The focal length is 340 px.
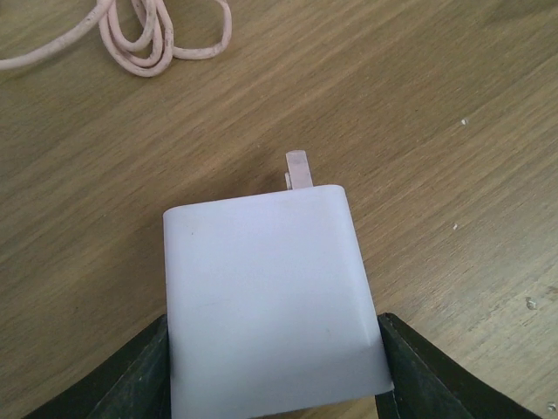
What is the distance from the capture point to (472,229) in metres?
0.118

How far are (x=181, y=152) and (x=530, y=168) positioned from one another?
12.4cm

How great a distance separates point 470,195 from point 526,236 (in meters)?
0.024

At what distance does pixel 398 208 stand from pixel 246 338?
7.1 cm

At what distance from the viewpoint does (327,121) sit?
123mm

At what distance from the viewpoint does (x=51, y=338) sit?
11.6cm

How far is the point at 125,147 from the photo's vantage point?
0.123 m

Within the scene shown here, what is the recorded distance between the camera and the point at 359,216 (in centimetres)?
11.9

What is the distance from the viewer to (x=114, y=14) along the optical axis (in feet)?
0.387

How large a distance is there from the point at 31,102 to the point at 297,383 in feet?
0.440

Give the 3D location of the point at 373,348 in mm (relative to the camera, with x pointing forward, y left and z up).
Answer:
(79, -22, -31)

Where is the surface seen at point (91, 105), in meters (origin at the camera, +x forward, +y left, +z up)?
(0.125, 0.069, 0.040)

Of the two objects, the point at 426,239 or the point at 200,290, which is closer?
the point at 200,290

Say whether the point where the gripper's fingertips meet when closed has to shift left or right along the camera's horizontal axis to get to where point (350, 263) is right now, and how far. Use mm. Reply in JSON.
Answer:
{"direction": "right", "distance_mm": 17}

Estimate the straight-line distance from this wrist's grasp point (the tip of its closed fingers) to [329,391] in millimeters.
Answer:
23

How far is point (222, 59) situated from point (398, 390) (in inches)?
4.71

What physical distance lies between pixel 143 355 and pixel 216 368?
0.016 metres

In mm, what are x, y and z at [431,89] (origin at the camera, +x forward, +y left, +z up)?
(124, -56, 45)

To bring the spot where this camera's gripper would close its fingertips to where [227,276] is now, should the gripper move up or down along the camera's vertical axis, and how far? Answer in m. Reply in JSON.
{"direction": "up", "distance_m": 0.019}

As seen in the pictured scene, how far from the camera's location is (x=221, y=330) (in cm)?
7.9

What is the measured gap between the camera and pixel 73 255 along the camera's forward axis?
11.9 cm

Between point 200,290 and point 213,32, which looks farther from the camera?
point 213,32

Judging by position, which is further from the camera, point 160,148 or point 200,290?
point 160,148

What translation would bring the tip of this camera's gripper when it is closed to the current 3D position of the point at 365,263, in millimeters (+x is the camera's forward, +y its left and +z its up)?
(22, -29, 17)

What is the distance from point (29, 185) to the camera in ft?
0.402
